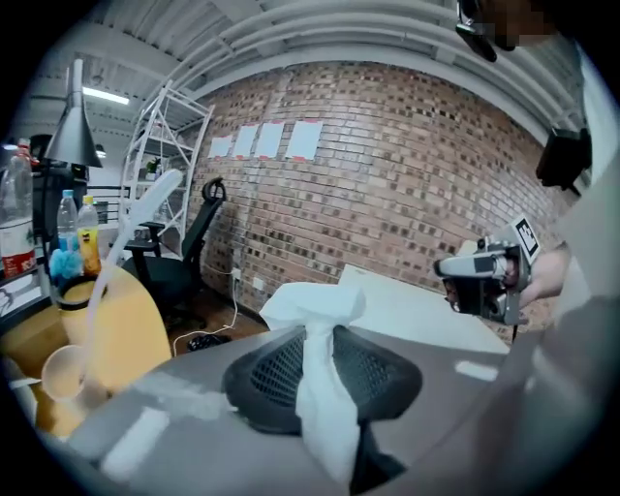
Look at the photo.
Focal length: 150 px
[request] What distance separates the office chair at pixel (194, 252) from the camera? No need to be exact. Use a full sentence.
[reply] The distance from the camera to the office chair at pixel (194, 252) is 73 centimeters.
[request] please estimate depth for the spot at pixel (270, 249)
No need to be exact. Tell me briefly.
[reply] The depth at the spot at pixel (270, 249) is 107 centimeters.
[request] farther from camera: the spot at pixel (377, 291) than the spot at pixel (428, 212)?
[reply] No.
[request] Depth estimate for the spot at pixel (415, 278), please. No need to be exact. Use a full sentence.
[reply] Along the camera's viewing axis, the spot at pixel (415, 278) is 80 centimeters out.
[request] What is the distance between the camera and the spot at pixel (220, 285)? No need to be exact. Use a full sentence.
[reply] By my estimate, the spot at pixel (220, 285) is 130 centimeters from the camera.
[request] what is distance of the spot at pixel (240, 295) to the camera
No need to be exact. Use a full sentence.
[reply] Measured from the camera, the spot at pixel (240, 295) is 123 centimeters away.
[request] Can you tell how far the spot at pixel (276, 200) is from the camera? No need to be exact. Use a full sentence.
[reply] The spot at pixel (276, 200) appears at a camera distance of 100 centimeters.
